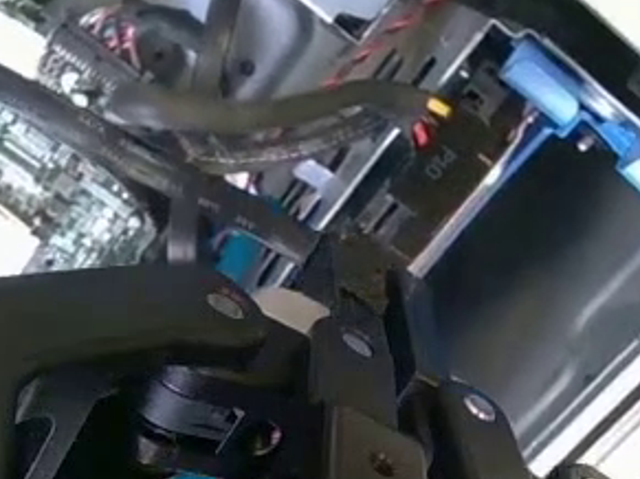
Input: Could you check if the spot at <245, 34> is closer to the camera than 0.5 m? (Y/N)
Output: Y.
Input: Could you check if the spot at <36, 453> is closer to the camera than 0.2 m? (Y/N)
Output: Y.
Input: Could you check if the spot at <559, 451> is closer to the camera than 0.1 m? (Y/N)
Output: N.
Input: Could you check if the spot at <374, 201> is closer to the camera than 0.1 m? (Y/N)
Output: N.
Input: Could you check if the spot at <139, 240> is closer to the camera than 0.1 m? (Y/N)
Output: N.
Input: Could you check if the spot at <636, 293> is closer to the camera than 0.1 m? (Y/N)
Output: N.
